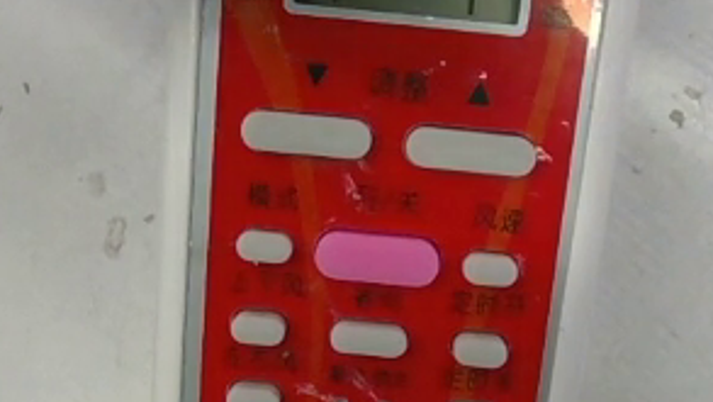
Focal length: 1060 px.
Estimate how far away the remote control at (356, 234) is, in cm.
12.4
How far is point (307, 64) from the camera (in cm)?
11.8
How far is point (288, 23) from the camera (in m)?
0.12
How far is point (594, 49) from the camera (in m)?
0.12
